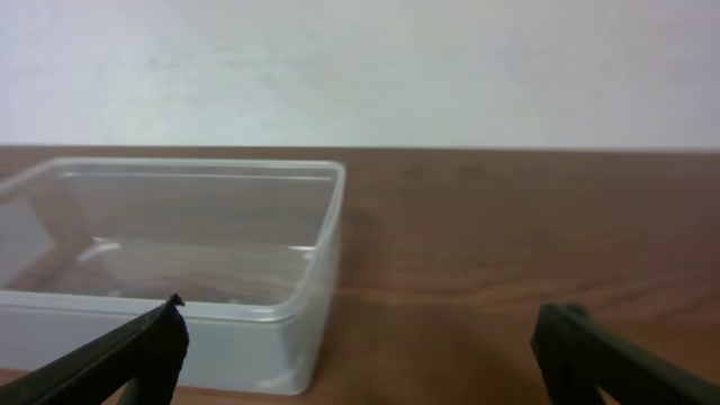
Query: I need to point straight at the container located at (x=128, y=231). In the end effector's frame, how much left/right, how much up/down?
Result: left: 10.1 inches and down: 5.0 inches
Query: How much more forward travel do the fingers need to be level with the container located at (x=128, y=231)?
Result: 11.0 inches
